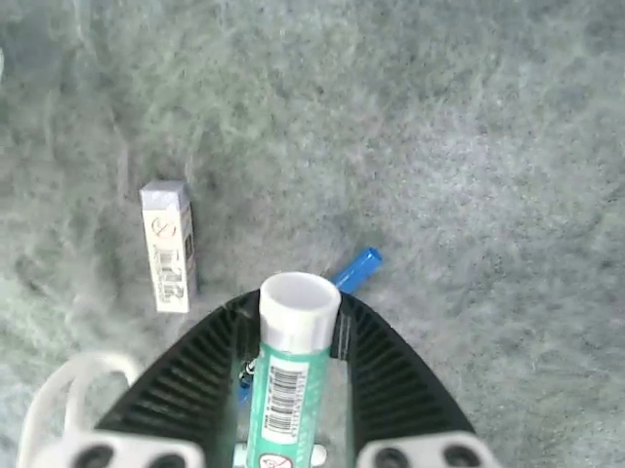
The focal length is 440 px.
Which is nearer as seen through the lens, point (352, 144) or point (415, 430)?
point (415, 430)

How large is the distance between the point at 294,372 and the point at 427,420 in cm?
4.4

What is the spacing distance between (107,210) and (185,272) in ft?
0.151

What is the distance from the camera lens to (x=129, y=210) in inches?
7.97

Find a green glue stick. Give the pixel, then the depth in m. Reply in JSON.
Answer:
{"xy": [284, 391], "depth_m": 0.121}

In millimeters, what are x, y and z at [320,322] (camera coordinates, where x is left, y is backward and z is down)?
(0, -115, 23)

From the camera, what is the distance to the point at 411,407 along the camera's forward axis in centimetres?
8.8

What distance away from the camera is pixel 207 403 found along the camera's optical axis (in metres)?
0.088

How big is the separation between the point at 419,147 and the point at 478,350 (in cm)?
10.8

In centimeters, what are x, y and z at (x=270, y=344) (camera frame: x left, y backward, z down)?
(1.4, -11.8, 3.0)

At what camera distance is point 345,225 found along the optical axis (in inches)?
7.89

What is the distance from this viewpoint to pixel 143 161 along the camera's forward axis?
0.194m

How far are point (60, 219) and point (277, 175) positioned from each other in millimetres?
105

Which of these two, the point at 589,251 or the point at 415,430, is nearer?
the point at 415,430

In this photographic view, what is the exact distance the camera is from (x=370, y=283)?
210 mm

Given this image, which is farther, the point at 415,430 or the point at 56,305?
the point at 56,305

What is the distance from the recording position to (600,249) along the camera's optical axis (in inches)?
7.73

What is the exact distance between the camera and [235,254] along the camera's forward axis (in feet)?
0.685
